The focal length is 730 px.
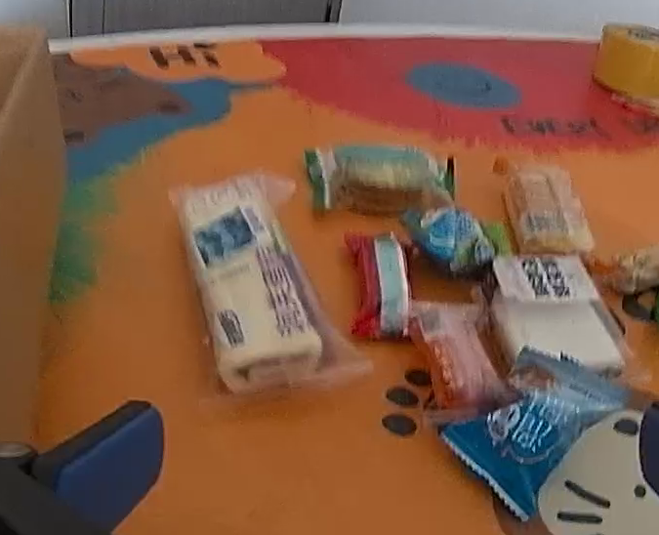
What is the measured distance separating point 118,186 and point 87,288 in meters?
0.087

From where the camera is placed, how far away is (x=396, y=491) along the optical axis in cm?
25.1

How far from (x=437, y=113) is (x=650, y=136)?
18.2 cm

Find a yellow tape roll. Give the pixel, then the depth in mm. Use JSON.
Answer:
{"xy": [643, 63], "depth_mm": 583}

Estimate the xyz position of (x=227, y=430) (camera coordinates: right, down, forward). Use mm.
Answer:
(-38, 60, 265)

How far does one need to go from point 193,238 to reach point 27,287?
0.313 ft

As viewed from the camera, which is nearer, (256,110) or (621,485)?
(621,485)

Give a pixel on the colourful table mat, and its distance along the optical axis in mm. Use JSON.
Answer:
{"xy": [267, 513], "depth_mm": 238}

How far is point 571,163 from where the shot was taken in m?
0.476

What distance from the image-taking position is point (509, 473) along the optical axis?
0.250 metres

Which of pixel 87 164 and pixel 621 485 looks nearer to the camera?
pixel 621 485

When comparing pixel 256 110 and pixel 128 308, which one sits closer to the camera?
pixel 128 308

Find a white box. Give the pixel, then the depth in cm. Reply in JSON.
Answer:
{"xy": [551, 312], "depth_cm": 30.7}

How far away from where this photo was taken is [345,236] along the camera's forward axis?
35.7 centimetres

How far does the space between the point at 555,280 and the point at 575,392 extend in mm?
72

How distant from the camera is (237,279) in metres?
0.292

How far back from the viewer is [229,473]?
0.818 feet

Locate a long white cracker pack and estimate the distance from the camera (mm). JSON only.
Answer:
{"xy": [255, 288], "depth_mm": 286}

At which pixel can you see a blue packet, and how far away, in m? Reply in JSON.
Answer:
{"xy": [526, 430], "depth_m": 0.245}

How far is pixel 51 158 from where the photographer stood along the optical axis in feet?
0.970

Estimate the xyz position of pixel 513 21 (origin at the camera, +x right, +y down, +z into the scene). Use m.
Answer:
(0.363, -0.493, 1.369)

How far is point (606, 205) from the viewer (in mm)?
435
